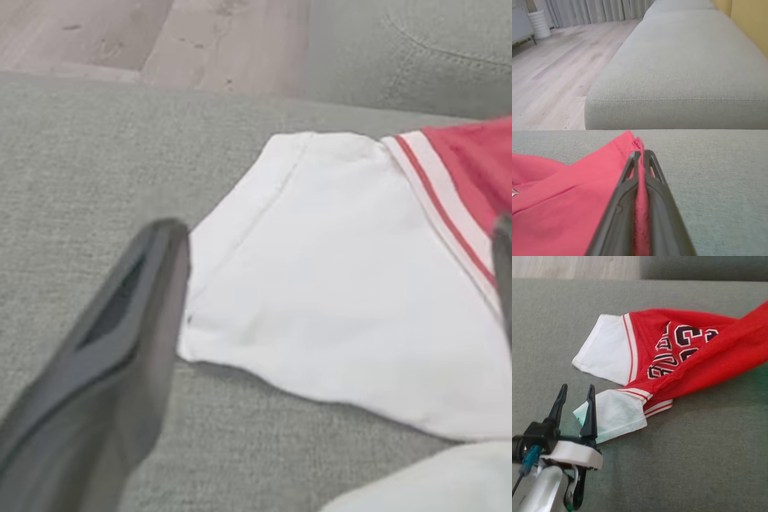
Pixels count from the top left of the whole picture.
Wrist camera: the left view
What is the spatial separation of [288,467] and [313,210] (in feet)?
0.360

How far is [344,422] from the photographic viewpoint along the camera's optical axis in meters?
0.203

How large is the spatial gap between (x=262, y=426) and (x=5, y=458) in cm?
13.2

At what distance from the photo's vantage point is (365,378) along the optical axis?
21.2 cm

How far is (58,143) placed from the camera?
0.320 metres

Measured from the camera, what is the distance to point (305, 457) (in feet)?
0.641

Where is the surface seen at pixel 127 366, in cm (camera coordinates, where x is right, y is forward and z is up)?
(-1.3, 8.4, -1.2)

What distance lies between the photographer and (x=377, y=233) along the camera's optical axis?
0.267 m

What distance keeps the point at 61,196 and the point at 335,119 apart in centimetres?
14.8

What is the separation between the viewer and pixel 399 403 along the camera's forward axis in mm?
206

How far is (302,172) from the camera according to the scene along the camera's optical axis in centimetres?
29.6

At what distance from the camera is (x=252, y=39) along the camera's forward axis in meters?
1.387

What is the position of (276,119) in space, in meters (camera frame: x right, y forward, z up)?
(0.010, 0.362, 0.066)

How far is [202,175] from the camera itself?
303mm

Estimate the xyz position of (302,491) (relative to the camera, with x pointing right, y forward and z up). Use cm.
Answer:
(1.2, 18.8, -5.6)
